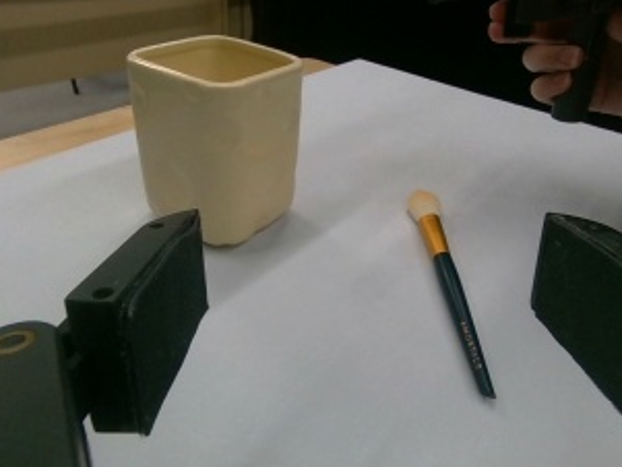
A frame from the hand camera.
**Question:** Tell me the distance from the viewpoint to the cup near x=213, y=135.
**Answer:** ~24.4 centimetres.

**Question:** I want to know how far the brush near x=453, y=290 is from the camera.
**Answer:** ~26.8 centimetres.

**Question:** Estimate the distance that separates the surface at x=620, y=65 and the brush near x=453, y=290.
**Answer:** ~20.2 centimetres.

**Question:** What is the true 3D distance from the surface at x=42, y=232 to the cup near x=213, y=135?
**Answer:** ~14.6 centimetres.

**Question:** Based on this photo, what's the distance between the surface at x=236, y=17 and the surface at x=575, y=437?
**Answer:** ~194.6 centimetres.

